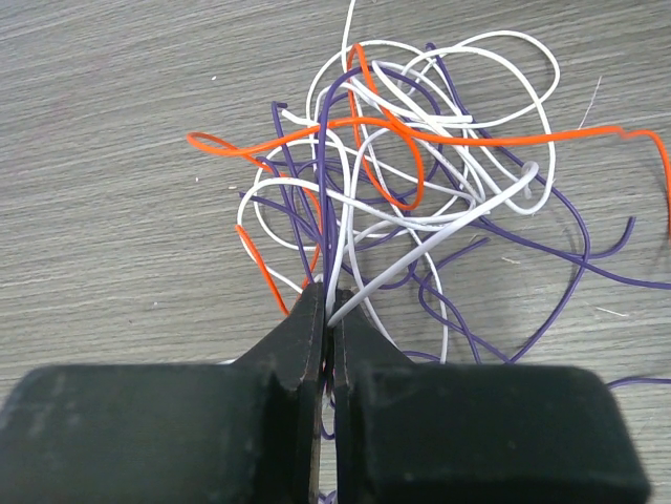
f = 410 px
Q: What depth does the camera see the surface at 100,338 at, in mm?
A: About 223 millimetres
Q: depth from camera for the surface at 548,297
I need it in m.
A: About 0.183 metres
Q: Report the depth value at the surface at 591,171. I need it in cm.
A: About 18.5 centimetres
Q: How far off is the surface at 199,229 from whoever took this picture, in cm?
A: About 21.9 centimetres
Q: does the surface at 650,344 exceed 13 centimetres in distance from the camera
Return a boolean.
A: True
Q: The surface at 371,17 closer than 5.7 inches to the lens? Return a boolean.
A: False
